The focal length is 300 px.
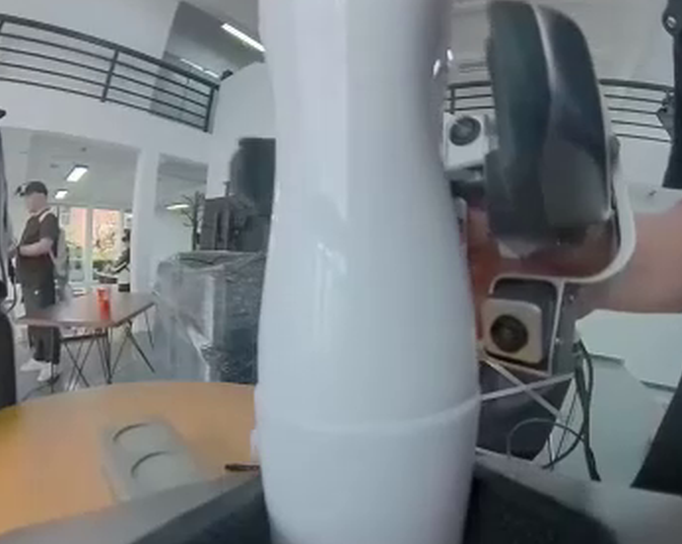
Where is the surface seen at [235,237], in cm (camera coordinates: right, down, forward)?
(-127.0, -43.0, 352.2)

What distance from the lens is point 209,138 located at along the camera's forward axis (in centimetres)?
485.2

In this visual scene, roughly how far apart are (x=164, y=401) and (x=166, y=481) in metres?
0.457

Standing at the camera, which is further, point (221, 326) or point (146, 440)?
point (221, 326)

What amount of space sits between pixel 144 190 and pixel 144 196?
0.090 meters

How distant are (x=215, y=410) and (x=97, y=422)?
31.8 centimetres

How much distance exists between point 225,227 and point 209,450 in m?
3.323

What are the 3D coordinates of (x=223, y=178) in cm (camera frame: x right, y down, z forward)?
(-186.1, -151.2, 456.8)

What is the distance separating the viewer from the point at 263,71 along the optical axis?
4.129 meters

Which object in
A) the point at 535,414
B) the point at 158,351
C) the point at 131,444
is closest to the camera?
the point at 131,444

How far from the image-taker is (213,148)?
4.744 m

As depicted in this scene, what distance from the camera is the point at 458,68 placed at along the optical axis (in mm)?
6706

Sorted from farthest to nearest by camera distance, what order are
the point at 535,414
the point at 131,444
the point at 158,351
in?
the point at 158,351
the point at 535,414
the point at 131,444

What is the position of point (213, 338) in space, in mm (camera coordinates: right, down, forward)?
(-659, 328, 1445)

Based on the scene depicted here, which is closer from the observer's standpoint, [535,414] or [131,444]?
[131,444]

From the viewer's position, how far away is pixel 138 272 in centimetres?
423.5

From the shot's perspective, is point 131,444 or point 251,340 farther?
point 251,340

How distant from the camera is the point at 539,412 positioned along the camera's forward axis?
1.397 m

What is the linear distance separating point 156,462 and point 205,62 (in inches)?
353.55

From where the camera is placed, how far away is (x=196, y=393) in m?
0.827

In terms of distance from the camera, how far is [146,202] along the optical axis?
4196mm

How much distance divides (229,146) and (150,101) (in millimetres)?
1576

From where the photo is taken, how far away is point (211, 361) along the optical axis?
4.723 feet
